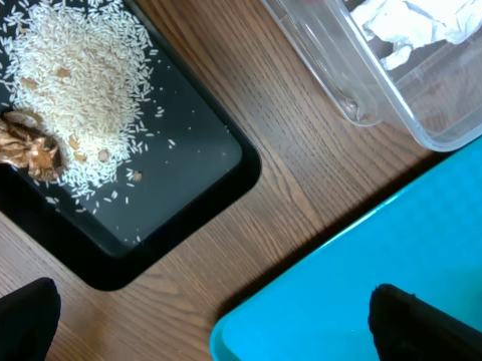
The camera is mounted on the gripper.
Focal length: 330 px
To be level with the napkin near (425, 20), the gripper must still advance 18.8 centimetres.
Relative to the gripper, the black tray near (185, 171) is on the left.
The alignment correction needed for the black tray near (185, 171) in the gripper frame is 2.8 centimetres left and 4.9 centimetres down.
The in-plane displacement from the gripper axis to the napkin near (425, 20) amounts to 14.9 centimetres right and 7.4 centimetres up.
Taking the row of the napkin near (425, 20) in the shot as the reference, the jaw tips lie below it.
